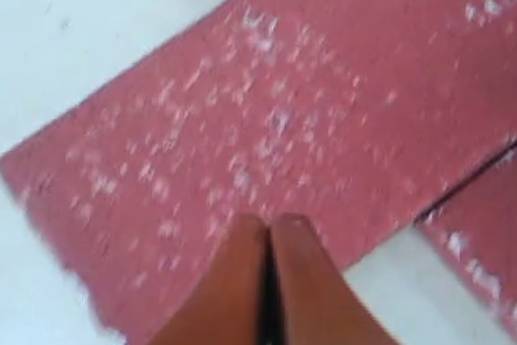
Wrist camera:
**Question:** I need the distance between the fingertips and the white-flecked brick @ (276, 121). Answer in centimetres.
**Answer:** 14.6 cm

